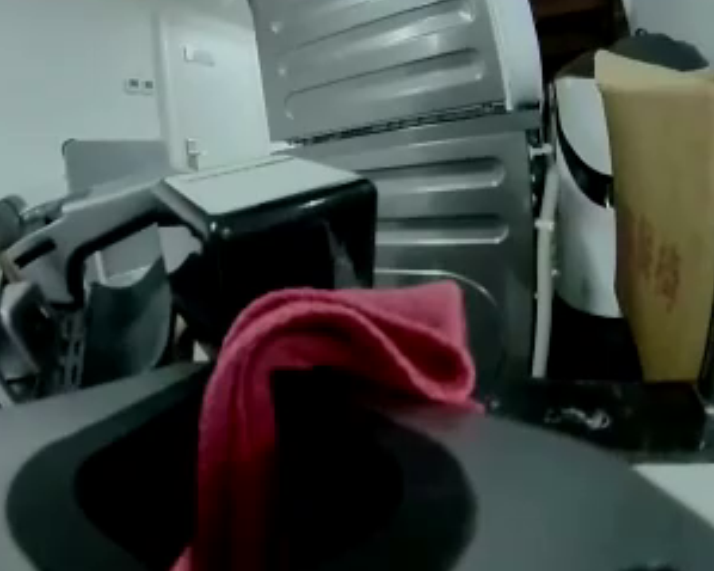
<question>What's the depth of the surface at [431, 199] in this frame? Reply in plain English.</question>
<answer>Around 62.3 cm.</answer>
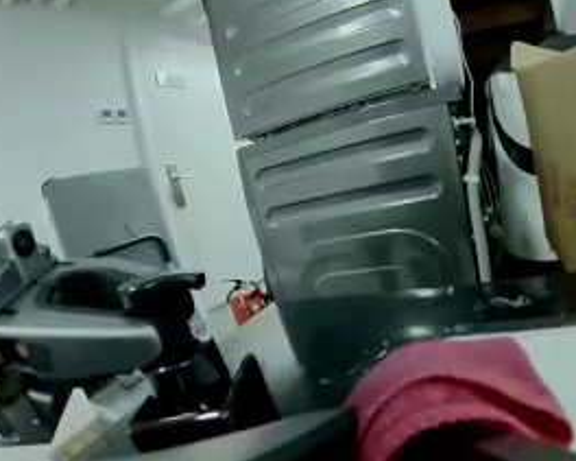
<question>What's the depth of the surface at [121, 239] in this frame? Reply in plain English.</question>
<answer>Around 180.8 cm.</answer>
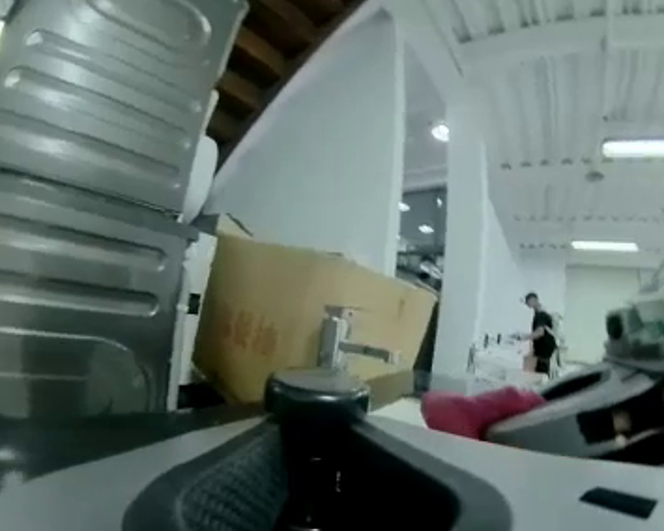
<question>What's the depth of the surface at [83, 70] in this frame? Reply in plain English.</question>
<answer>Around 35.6 cm.</answer>
